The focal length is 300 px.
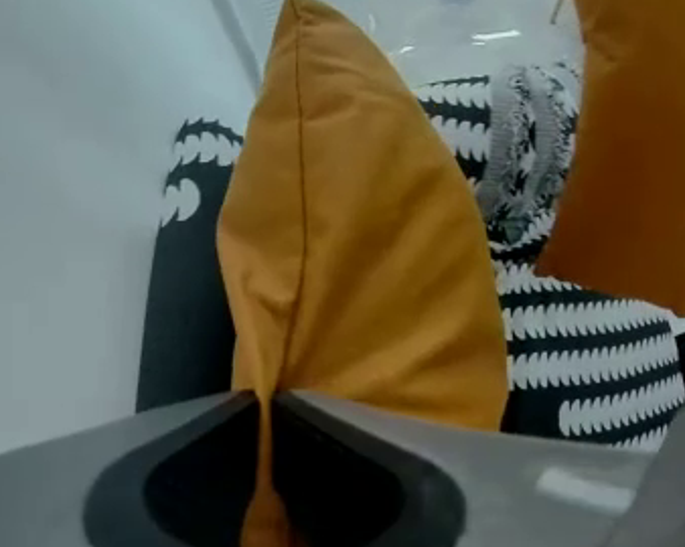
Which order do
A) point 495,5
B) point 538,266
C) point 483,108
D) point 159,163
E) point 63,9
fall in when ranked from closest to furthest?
1. point 63,9
2. point 159,163
3. point 483,108
4. point 538,266
5. point 495,5

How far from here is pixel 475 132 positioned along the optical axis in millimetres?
358

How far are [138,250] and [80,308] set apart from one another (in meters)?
0.07

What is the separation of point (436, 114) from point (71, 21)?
15.52 inches

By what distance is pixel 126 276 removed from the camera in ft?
0.58

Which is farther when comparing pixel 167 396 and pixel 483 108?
pixel 483 108

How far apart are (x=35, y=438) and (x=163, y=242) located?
16.7 centimetres

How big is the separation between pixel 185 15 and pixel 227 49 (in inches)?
7.99

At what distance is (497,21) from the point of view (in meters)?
1.32

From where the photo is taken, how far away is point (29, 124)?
3.93 inches

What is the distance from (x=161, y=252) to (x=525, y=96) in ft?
1.50

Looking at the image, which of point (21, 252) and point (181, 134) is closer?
point (21, 252)

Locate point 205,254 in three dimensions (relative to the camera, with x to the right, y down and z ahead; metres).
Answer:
(-0.106, -0.014, 0.222)

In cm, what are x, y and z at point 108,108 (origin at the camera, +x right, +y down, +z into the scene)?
(-17.3, -12.6, 16.5)

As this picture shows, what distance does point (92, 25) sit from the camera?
141mm

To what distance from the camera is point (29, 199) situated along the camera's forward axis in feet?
0.34

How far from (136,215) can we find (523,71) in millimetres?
494

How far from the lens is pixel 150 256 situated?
21.0cm

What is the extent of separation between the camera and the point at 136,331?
0.18 meters

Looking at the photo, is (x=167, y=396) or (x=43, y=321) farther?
(x=167, y=396)

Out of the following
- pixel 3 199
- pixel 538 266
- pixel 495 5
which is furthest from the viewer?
pixel 495 5

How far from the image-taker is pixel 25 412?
0.289 feet

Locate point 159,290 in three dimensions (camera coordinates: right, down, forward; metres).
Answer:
(-0.136, 0.016, 0.201)
